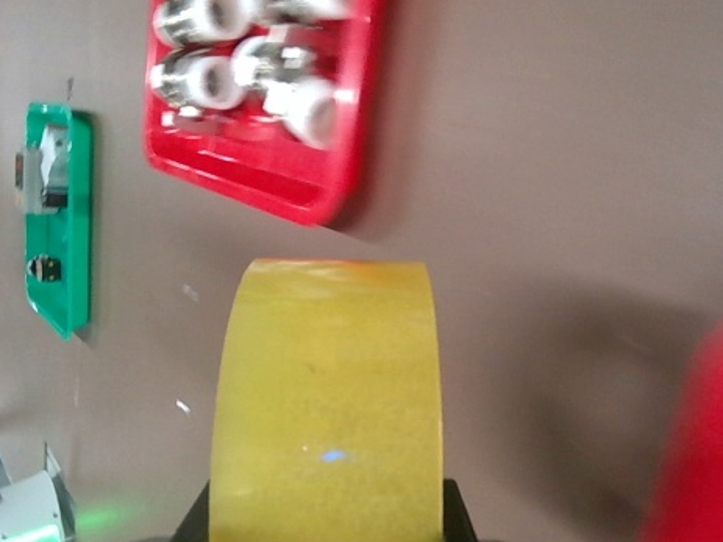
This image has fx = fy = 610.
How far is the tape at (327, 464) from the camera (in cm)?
12.8
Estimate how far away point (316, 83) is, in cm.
37.6
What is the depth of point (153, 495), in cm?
72.1
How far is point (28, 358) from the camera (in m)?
1.180
